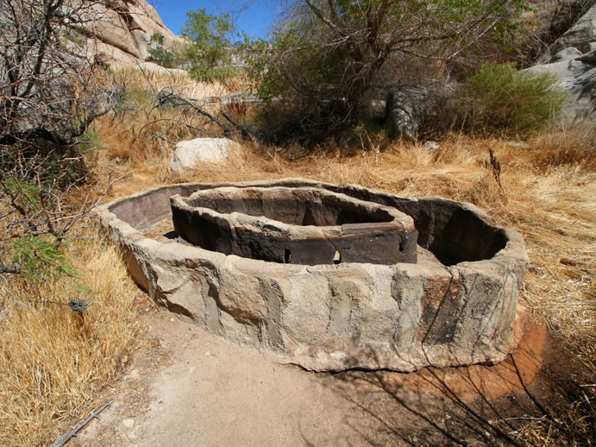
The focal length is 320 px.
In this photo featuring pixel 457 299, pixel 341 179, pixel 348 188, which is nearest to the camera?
pixel 457 299

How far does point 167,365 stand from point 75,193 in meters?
4.14

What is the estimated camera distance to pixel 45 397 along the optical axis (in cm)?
174

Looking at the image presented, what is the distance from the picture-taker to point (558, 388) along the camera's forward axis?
2.12 meters

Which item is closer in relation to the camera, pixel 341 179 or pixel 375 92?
pixel 341 179

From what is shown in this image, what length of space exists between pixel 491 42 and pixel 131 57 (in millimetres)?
19698

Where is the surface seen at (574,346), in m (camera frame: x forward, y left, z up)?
(2.45, -2.01, -0.89)

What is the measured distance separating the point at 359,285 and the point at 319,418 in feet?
2.75

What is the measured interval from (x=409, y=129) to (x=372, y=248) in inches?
194

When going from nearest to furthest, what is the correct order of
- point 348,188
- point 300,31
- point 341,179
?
point 348,188
point 341,179
point 300,31

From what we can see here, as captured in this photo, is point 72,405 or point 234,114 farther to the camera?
point 234,114

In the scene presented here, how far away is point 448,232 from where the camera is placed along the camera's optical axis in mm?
3735

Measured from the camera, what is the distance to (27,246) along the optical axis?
67.5 inches

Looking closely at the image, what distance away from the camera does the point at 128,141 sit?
7147mm

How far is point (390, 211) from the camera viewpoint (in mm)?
3274

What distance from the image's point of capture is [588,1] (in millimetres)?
9887

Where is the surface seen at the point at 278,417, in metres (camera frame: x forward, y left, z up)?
(1.93, 0.12, -1.16)

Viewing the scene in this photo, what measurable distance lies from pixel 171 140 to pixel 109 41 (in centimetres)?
1700

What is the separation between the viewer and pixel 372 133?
23.5 feet

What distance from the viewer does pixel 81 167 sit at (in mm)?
5162

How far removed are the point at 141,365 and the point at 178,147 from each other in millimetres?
5358

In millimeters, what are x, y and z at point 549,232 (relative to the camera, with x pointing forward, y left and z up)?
(3890, -2912, -104)
